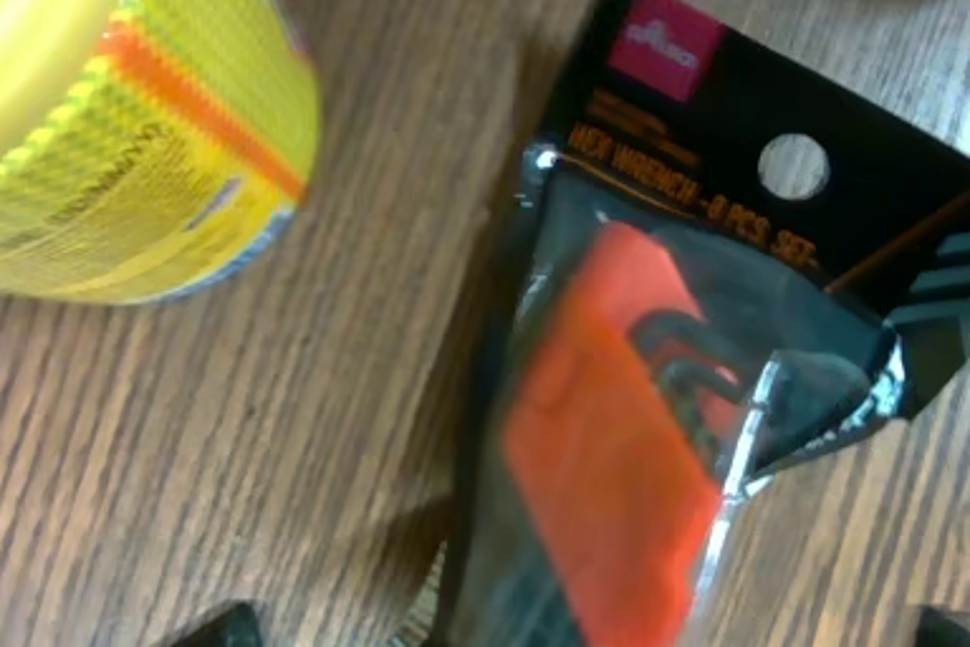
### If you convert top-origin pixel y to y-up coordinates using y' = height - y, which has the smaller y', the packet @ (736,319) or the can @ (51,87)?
the packet

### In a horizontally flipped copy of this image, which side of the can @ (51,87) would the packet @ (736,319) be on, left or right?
left

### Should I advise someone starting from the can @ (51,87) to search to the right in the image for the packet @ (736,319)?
yes

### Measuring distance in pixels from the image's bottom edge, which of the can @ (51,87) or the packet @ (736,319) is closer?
the packet

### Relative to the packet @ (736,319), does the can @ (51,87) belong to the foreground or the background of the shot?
the foreground

